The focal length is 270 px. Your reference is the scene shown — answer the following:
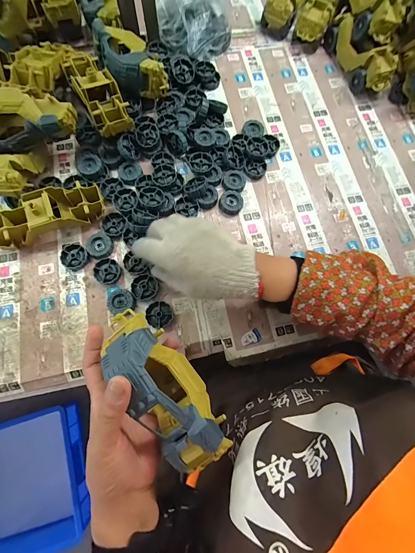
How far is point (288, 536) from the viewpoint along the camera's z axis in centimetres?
20.2

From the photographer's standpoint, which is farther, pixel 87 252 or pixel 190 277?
pixel 87 252

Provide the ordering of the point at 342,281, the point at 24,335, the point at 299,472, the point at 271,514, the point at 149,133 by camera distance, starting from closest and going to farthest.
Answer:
the point at 271,514 → the point at 299,472 → the point at 342,281 → the point at 24,335 → the point at 149,133

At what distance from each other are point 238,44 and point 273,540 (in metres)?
0.753

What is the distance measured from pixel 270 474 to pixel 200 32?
695 millimetres

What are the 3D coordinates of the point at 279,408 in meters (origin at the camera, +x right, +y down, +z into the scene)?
(0.084, 0.155, 0.314)

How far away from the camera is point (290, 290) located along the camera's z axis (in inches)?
12.04

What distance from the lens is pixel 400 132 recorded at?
0.497 m

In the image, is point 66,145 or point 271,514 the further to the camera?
point 66,145

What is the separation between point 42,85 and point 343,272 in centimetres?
53.0

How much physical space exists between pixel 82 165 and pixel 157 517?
47.6 cm

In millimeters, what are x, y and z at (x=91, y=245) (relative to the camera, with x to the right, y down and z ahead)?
(-176, -47, 404)

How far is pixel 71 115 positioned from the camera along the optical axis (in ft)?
1.280

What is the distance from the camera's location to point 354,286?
0.290 m

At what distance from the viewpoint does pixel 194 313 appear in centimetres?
39.3

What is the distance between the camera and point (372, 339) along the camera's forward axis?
0.296 meters

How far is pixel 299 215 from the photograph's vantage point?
1.481 feet

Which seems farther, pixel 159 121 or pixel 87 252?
pixel 159 121

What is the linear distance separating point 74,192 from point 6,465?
1106mm

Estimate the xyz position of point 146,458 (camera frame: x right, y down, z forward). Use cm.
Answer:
(-6.1, 18.2, 26.6)

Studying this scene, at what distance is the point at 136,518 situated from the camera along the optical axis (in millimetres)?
253

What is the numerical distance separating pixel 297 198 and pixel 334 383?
0.295 m

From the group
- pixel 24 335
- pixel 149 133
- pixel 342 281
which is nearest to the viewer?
pixel 342 281
